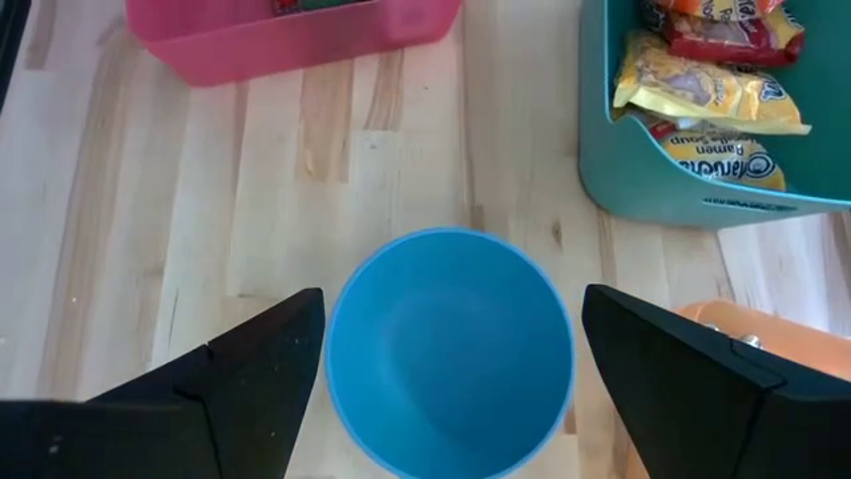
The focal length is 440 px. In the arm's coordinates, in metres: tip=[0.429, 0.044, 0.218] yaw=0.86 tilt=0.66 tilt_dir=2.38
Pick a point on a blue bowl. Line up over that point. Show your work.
Blue bowl: at (450, 353)
Where the gripper would land: (426, 348)
Error right in the image ≈ 0.017 m
Error up in the image ≈ -0.003 m
Image right, in the arm's axes = (cos(yaw), sin(yaw)) = (cos(0.86), sin(0.86)) = (0.652, 0.758)
Image up, in the arm's axes = (-sin(yaw), cos(yaw)) = (-0.758, 0.652)
Move = error right × image right + error up × image up = 0.017 × (0.652, 0.758) + (-0.003) × (-0.758, 0.652) = (0.013, 0.011) m
New position = tip + move = (0.429, 0.044) + (0.013, 0.011) = (0.442, 0.055) m
Distance to move = √(0.013² + 0.011²) = 0.017 m
Lined up already (within 0.02 m)? 0.017 < 0.02, so yes
